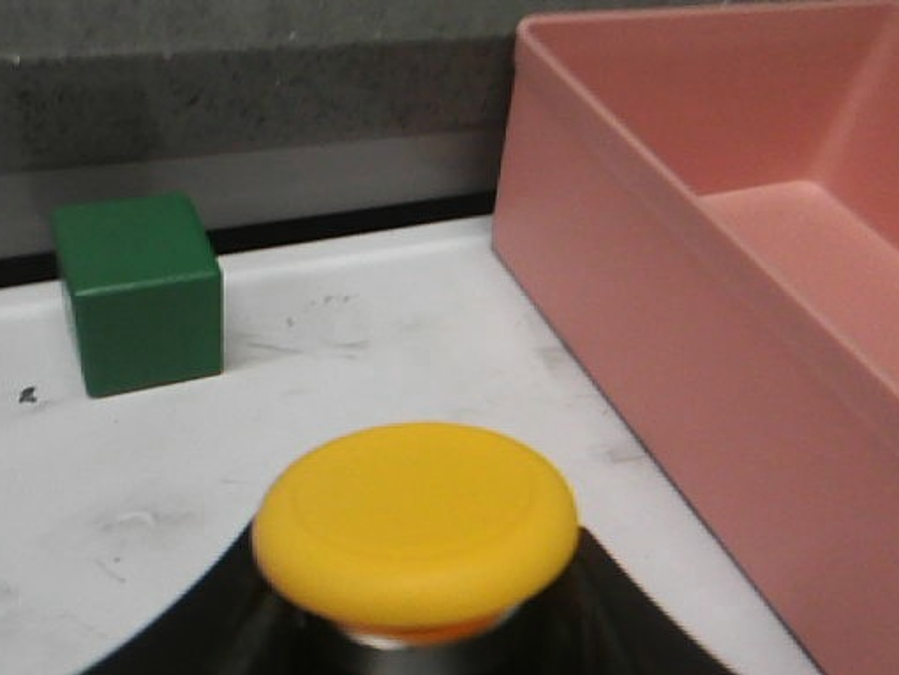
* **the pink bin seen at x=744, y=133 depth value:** 0.443 m
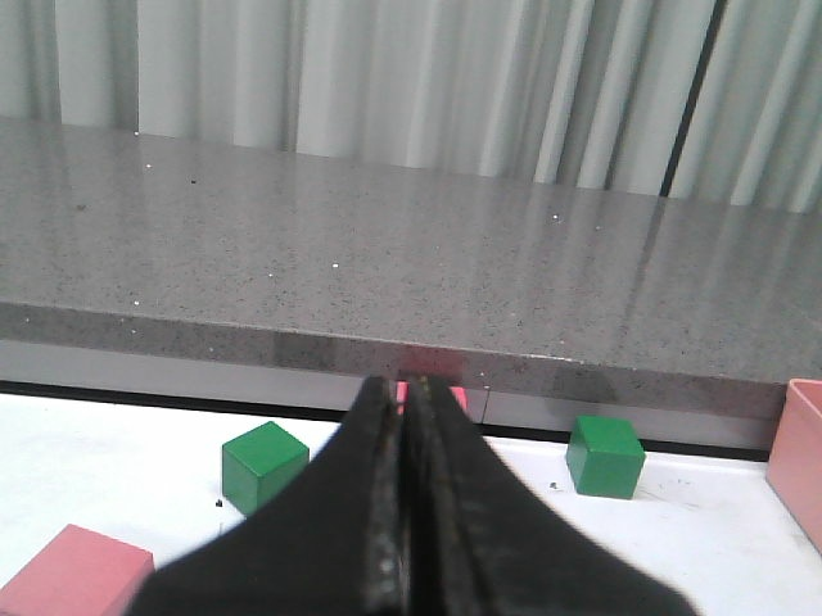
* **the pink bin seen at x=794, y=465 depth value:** 0.545 m
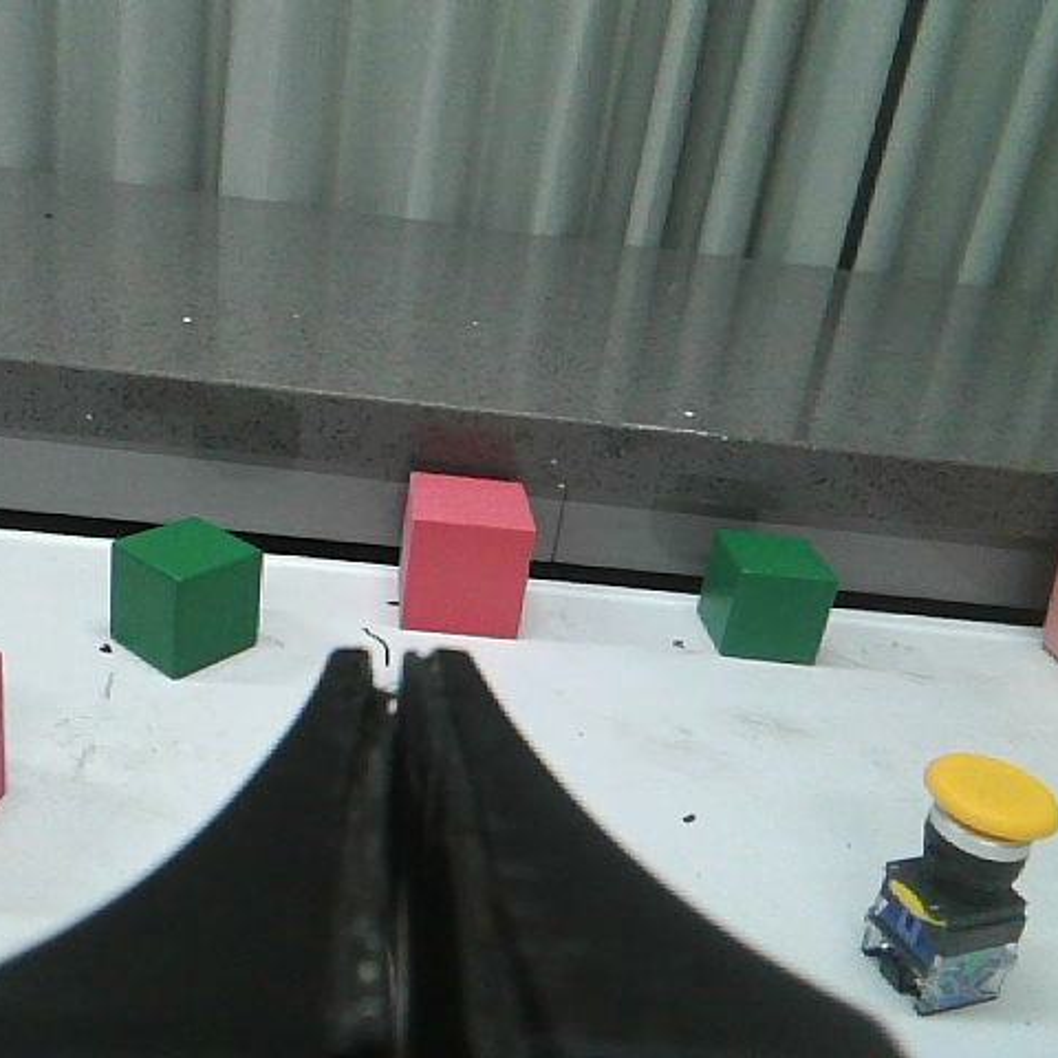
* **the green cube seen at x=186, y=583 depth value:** 0.449 m
